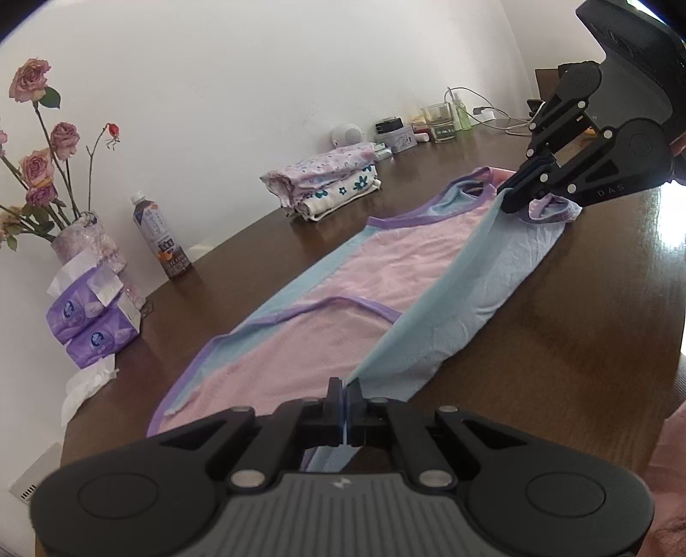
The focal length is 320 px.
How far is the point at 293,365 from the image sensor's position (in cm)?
25.9

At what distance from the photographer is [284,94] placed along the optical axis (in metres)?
0.67

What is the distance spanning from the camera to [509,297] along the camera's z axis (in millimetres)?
227

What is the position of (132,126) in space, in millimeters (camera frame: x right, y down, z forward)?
(-474, -414, 510)

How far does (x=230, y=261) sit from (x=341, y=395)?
503 millimetres

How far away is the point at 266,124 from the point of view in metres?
0.68

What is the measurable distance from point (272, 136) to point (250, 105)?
101 mm

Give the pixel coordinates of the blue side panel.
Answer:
(463, 282)

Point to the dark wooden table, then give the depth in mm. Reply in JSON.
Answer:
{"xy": [557, 325], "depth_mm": 187}

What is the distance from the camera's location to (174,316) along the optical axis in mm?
461

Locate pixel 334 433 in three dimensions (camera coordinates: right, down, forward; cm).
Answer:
(-0.3, 4.0, 9.9)

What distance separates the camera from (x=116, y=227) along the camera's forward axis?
570 millimetres

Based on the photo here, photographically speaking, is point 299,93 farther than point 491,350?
Yes

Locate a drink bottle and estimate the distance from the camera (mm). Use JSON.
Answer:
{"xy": [160, 238], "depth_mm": 582}

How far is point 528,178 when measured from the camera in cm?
21.1

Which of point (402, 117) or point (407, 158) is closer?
point (407, 158)

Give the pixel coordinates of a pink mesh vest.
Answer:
(343, 274)

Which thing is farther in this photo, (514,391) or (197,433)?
(514,391)

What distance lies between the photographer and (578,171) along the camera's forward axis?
0.16 metres

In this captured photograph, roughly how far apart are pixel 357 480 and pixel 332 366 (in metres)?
0.18

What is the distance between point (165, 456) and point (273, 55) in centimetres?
89.5
